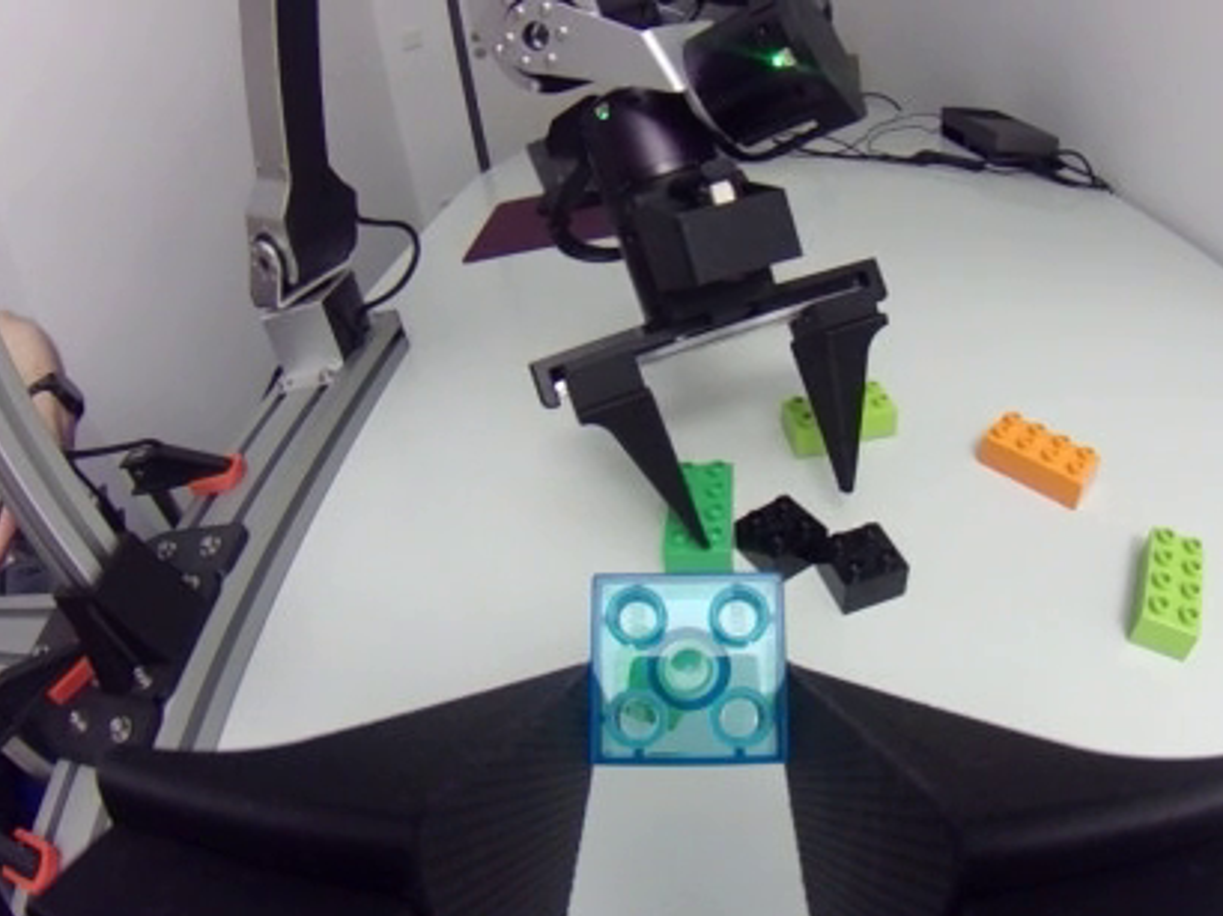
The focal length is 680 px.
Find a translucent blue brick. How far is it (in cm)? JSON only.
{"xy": [687, 628], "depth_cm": 10.8}
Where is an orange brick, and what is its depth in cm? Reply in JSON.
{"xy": [1027, 452], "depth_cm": 33.5}
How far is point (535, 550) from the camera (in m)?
0.342
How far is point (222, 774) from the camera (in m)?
0.038
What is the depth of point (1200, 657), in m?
0.246
